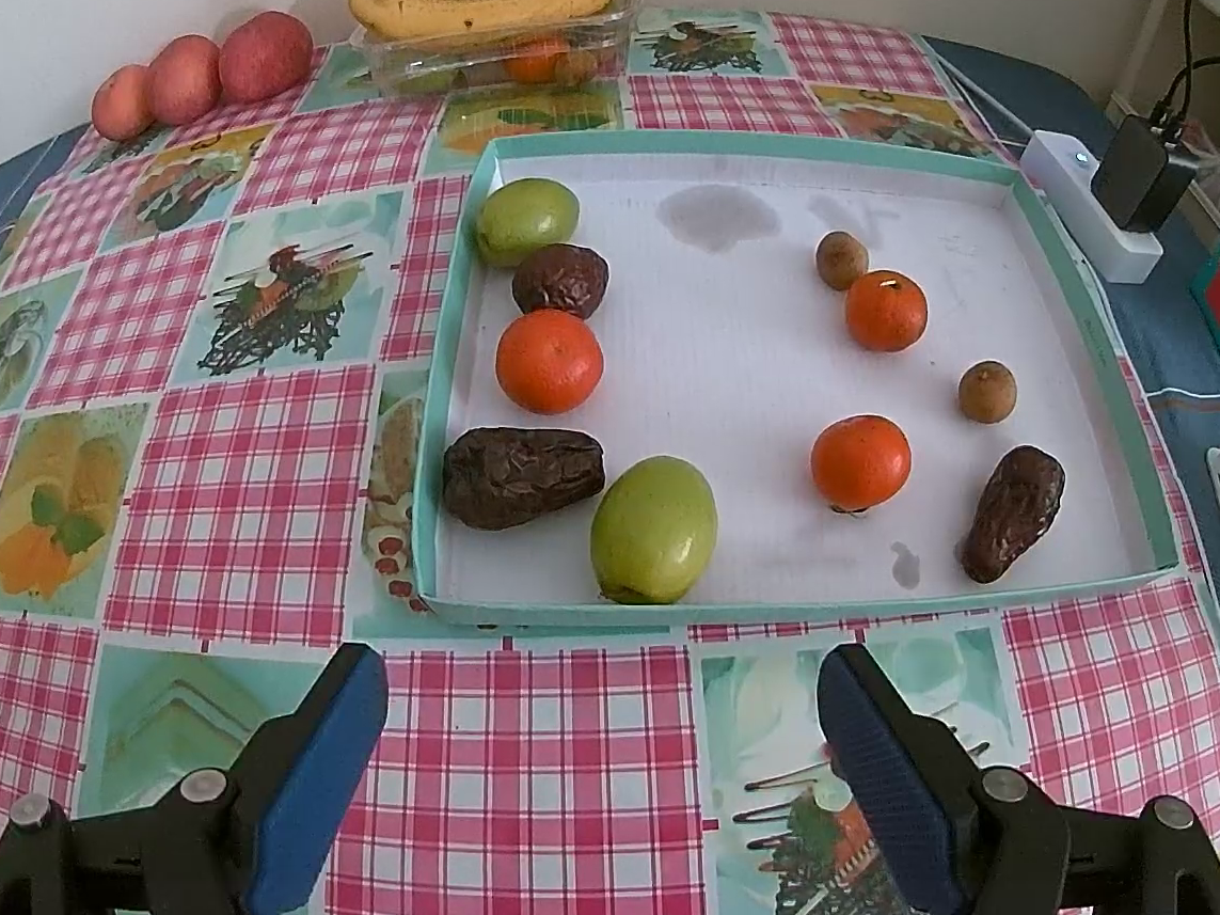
The estimated distance from the tray at (734, 359) to the wrinkled dark brown pear-shaped fruit at (503, 479) is 11 centimetres.
Of the tray at (734, 359) and the wrinkled dark brown pear-shaped fruit at (503, 479), the camera is closer to the wrinkled dark brown pear-shaped fruit.
The physical width of the green pear-like fruit at (656, 522) comes out to 4 centimetres.
The distance of the small round brown fruit at (988, 388) from the green pear-like fruit at (656, 522) is about 15 centimetres.
